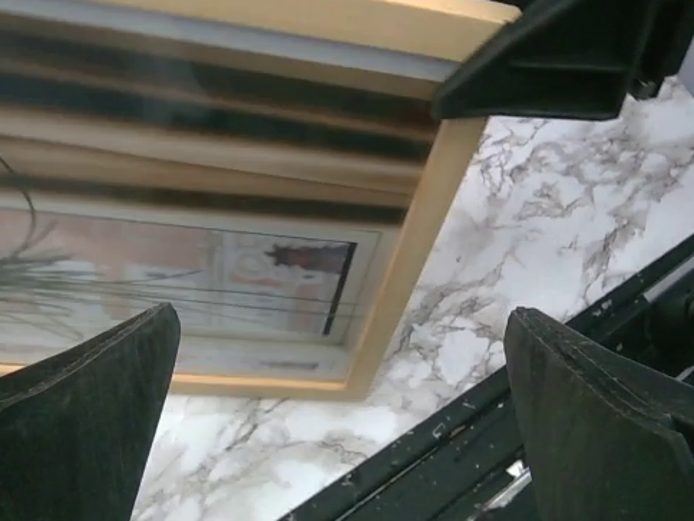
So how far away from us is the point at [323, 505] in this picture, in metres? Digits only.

0.453

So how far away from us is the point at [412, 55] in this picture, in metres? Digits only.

0.231

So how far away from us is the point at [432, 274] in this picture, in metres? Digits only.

0.537

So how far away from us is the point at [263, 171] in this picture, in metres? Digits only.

0.275

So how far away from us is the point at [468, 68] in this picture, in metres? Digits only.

0.232

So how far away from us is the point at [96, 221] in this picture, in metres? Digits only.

0.297

